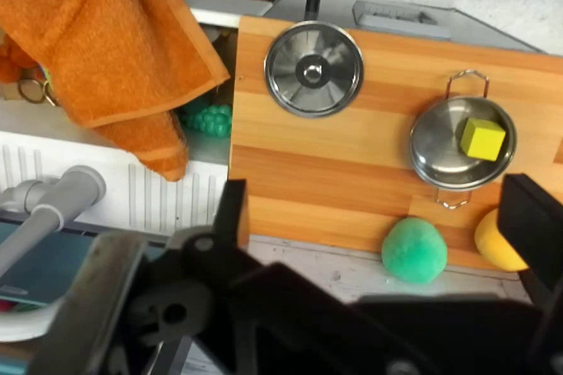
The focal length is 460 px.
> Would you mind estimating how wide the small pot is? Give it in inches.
Approx. 4.3 in
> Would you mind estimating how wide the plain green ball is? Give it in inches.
Approx. 3.0 in
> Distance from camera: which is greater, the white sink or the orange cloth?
The white sink
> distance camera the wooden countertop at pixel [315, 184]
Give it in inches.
Approx. 22.0 in
